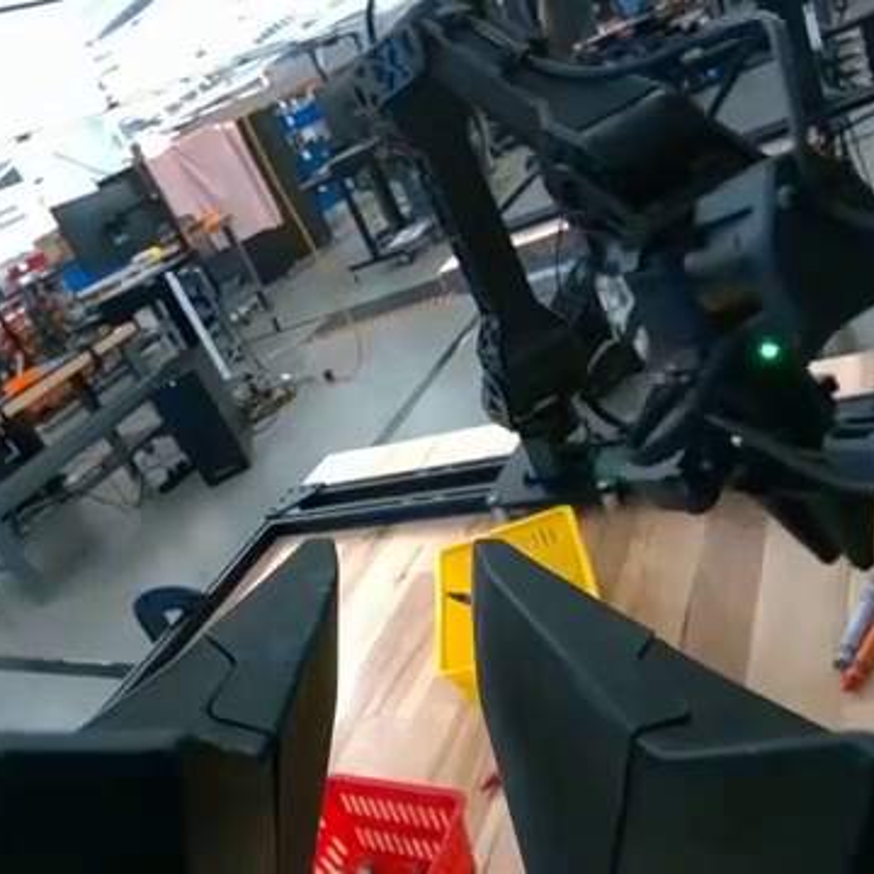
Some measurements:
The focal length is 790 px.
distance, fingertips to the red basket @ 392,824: 40.2 centimeters
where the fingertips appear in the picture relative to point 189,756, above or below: above
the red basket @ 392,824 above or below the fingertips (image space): below
